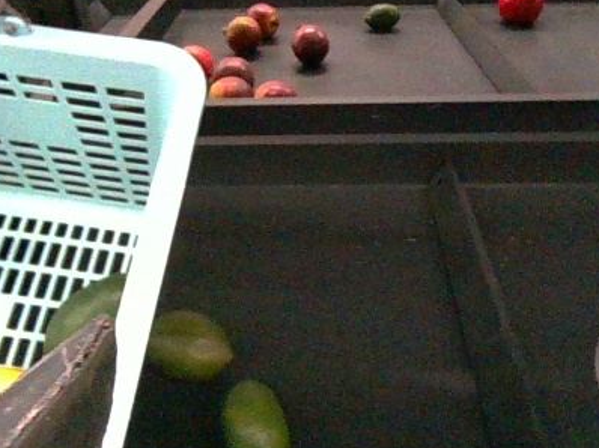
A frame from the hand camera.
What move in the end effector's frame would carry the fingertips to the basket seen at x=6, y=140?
24.0 centimetres to the left, 11.5 centimetres down and 34.6 centimetres forward
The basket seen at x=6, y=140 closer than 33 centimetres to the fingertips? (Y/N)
N
